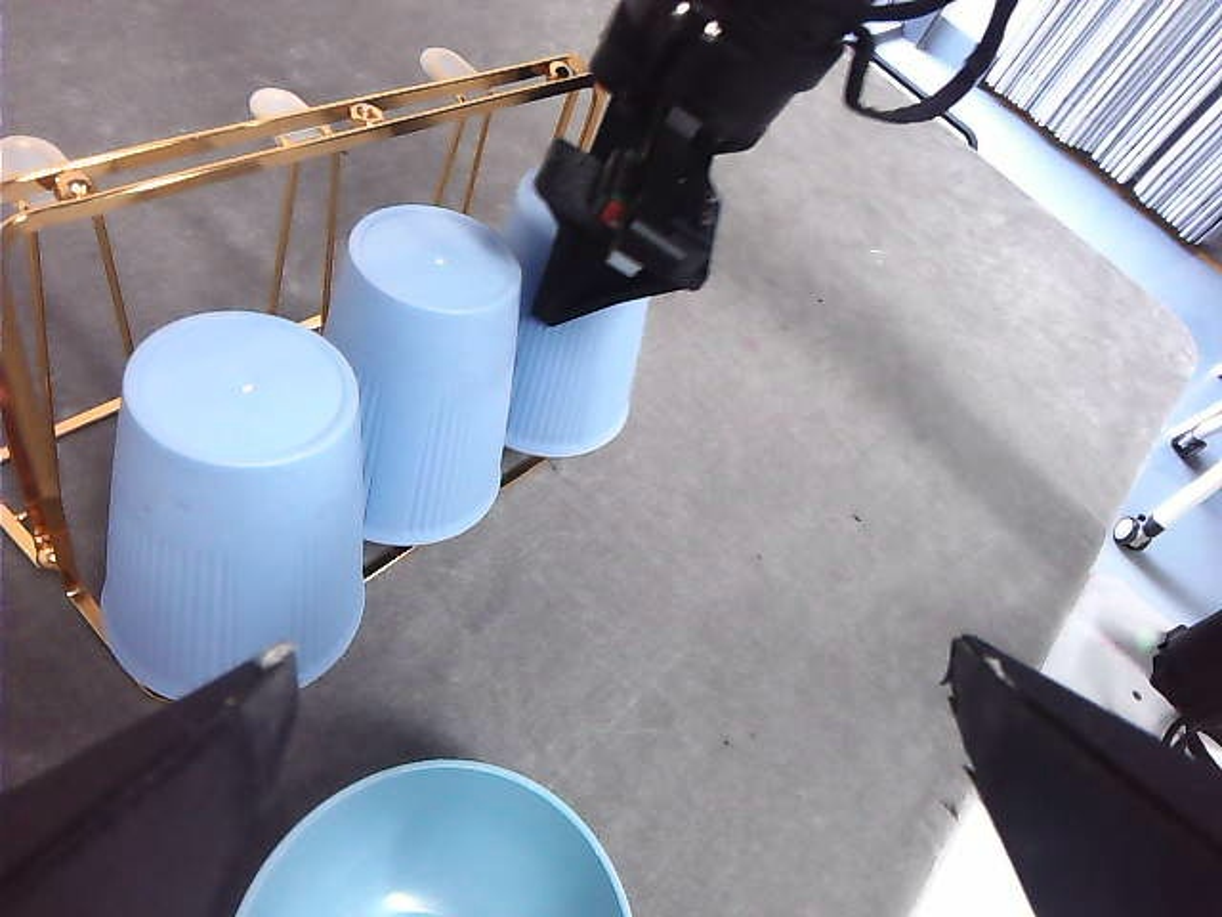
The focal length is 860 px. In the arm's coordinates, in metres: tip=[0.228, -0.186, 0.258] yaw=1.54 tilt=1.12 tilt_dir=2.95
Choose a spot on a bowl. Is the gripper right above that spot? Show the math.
Bowl: pixel (442, 849)
Spot straight below the gripper: below the picture
Offset right in the picture ≈ -0.001 m
Offset up in the picture ≈ 0.041 m
Picture right, in the arm's axes = (cos(yaw), sin(yaw)) = (cos(1.54), sin(1.54)) = (0.031, 1.000)
Picture up, in the arm's axes = (-sin(yaw), cos(yaw)) = (-1.000, 0.031)
Move = offset right × picture right + offset up × picture up = -0.001 × (0.031, 1.000) + 0.041 × (-1.000, 0.031) = (-0.041, 0.000) m
New position = tip + move = (0.228, -0.186) + (-0.041, 0.000) = (0.187, -0.186) m
Distance to move = √((-0.041)² + 0.000²) = 0.041 m
Lined up (within 0.02 m)? 0.041 ≥ 0.02, so no
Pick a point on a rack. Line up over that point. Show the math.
Rack: pixel (289, 130)
Spot straight below the gripper: below the picture
Offset right in the picture ≈ -0.092 m
Offset up in the picture ≈ 0.188 m
Picture right, in the arm's axes = (cos(yaw), sin(yaw)) = (cos(1.54), sin(1.54)) = (0.031, 1.000)
Picture up, in the arm's axes = (-sin(yaw), cos(yaw)) = (-1.000, 0.031)
Move = offset right × picture right + offset up × picture up = -0.092 × (0.031, 1.000) + 0.188 × (-1.000, 0.031) = (-0.191, -0.086) m
New position = tip + move = (0.228, -0.186) + (-0.191, -0.086) = (0.037, -0.272) m
Distance to move = √((-0.191)² + (-0.086)²) = 0.209 m
Lined up already (within 0.02 m)? 0.209 ≥ 0.02, so no
